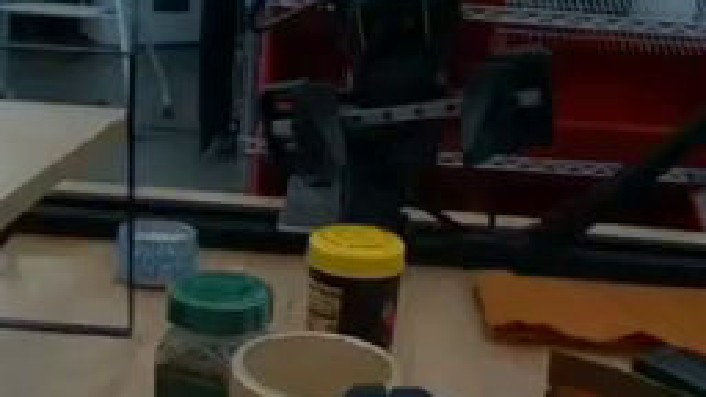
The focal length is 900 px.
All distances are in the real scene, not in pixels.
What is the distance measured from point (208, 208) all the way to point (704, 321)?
1.441ft

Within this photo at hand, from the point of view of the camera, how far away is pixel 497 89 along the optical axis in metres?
0.544

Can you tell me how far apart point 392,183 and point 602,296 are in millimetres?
191

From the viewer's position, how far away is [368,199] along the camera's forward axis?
0.743 m

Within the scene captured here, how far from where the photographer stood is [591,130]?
84.35 inches

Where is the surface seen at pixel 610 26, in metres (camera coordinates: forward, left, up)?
(2.178, -0.605, 0.402)

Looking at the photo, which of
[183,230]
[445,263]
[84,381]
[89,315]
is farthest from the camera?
[445,263]

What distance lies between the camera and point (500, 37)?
2208mm

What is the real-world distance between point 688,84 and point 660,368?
1.990 meters

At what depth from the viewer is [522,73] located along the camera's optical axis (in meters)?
0.554

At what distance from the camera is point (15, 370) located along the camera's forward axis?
0.524 meters

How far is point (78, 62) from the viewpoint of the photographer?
4158 mm

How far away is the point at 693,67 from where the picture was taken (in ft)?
7.392

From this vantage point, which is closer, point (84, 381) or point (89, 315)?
point (84, 381)

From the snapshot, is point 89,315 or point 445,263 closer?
point 89,315

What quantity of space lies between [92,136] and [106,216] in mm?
329

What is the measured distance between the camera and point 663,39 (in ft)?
7.268

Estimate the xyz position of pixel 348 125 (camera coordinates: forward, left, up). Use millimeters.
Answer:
(580, 4, 46)

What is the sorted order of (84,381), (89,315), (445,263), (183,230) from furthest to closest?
(445,263) → (183,230) → (89,315) → (84,381)

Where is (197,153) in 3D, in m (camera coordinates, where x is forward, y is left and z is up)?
(3.755, 0.658, 0.185)

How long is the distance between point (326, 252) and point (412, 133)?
0.733 ft

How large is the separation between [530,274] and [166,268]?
1.038ft
